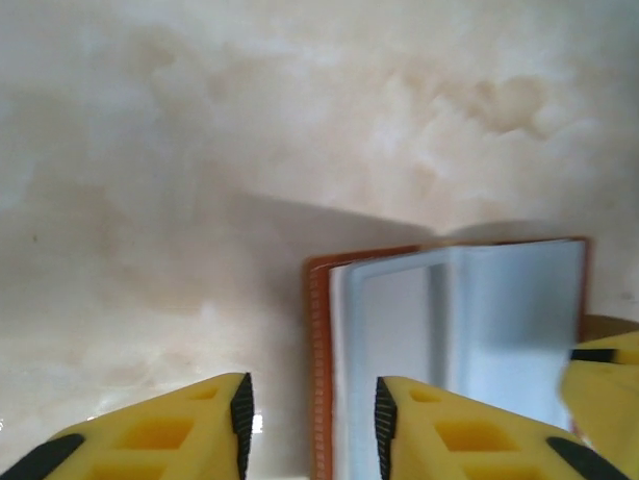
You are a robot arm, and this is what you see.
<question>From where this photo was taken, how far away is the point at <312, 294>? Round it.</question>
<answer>It's roughly 15 cm from the lens.</answer>
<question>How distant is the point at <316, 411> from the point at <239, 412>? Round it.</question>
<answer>8 cm or so.</answer>
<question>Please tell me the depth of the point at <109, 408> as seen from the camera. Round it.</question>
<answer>Somewhere near 13 cm.</answer>
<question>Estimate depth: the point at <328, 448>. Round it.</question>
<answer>That's 16 cm.</answer>
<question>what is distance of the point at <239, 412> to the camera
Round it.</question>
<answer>That's 8 cm.</answer>
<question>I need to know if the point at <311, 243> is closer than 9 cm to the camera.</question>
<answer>No.</answer>
